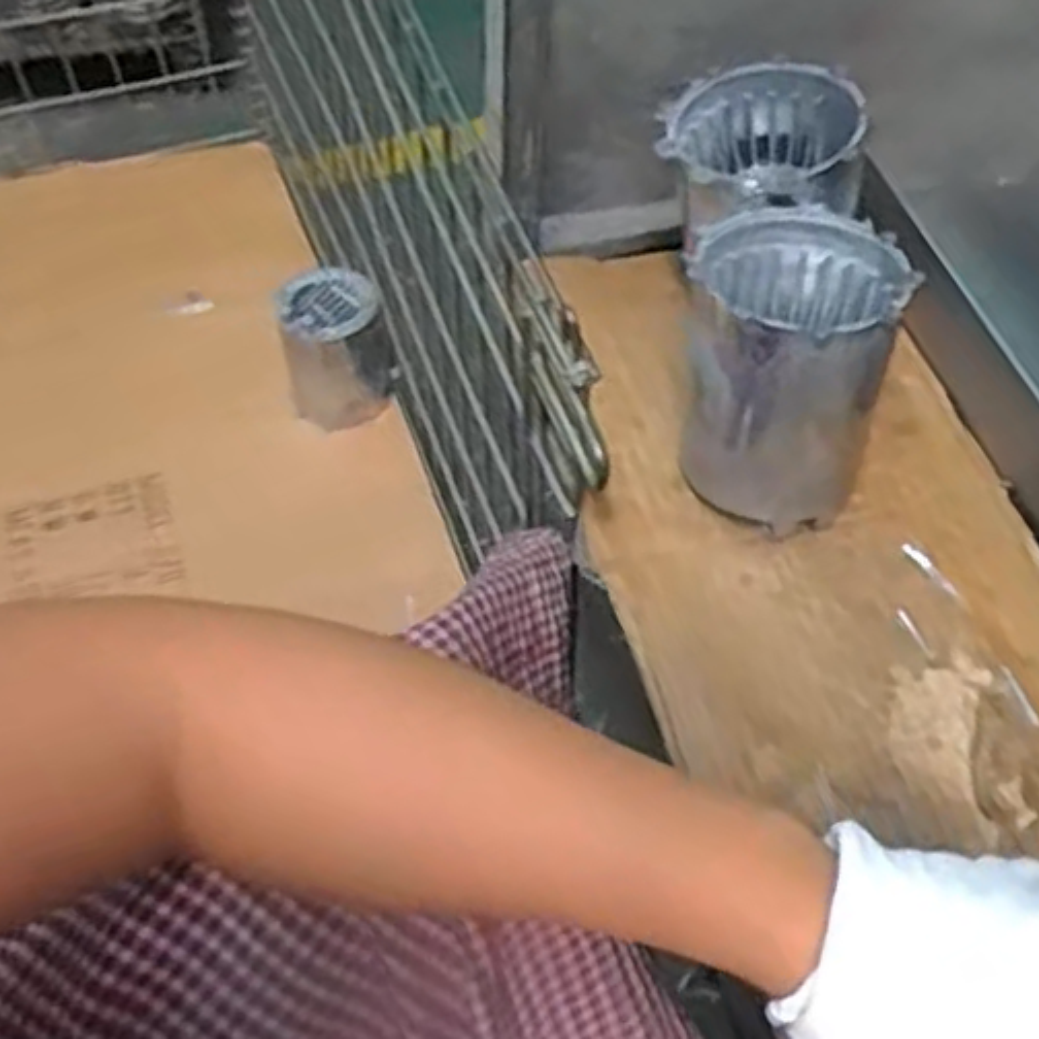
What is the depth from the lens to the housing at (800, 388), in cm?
54.7
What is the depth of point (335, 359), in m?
1.012
